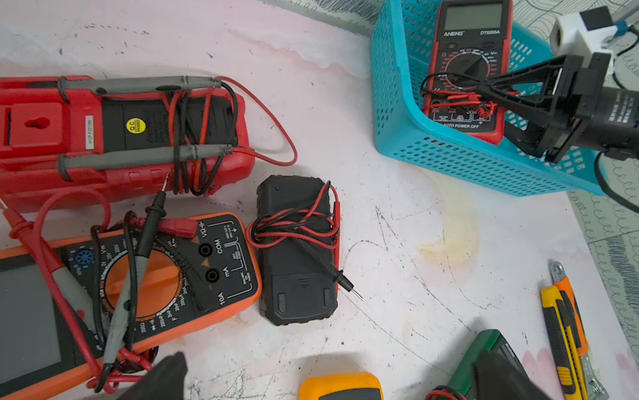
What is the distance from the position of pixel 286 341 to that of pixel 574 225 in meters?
0.558

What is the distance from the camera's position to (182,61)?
1.078 feet

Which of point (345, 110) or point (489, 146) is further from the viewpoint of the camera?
point (345, 110)

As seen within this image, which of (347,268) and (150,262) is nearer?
(150,262)

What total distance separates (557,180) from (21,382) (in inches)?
20.95

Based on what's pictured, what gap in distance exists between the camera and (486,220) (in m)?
0.439

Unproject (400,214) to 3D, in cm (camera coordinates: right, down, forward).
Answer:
(10.0, 1.6, 37.4)

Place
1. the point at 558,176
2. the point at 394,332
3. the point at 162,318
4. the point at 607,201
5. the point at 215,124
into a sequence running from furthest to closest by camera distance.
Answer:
1. the point at 607,201
2. the point at 558,176
3. the point at 394,332
4. the point at 215,124
5. the point at 162,318

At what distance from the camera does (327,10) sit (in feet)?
1.563

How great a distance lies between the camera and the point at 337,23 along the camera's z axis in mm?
485

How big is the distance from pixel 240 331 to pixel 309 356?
0.065m

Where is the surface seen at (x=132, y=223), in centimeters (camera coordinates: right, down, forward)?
(-12.6, 1.5, 21.4)

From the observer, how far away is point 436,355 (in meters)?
0.326

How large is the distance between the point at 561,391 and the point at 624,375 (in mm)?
162

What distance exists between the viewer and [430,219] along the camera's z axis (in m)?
0.391

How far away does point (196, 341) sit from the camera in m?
0.245

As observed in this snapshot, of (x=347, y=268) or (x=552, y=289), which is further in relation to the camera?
(x=552, y=289)

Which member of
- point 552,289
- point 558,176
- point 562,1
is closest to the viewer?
point 558,176

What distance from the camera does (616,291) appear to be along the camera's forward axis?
55.2cm

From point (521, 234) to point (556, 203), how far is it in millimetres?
144

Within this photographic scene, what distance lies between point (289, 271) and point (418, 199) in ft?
0.699

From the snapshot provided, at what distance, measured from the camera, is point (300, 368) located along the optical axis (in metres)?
0.268

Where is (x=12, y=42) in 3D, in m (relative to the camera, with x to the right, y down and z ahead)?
(-0.258, -0.124, 0.269)
